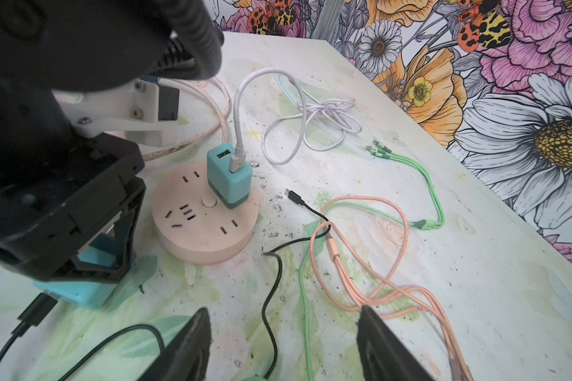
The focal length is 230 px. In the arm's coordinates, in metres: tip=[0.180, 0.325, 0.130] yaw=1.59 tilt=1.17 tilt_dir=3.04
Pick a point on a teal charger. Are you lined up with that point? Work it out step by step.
Teal charger: at (231, 184)
Going straight down, the gripper lands at: (239, 353)
Gap right in the image ≈ -0.029 m
Gap up in the image ≈ 0.107 m
Image right, in the arm's axes = (cos(yaw), sin(yaw)) = (cos(1.59), sin(1.59)) = (-0.019, 1.000)
Image up, in the arm's axes = (-sin(yaw), cos(yaw)) = (-1.000, -0.019)
Move = gap right × image right + gap up × image up = -0.029 × (-0.019, 1.000) + 0.107 × (-1.000, -0.019) = (-0.106, -0.031) m
New position = tip + move = (0.180, 0.325) + (-0.106, -0.031) = (0.074, 0.294) m
Distance to move = √((-0.106)² + (-0.031)²) = 0.110 m
Lined up (within 0.02 m)? 0.110 ≥ 0.02, so no
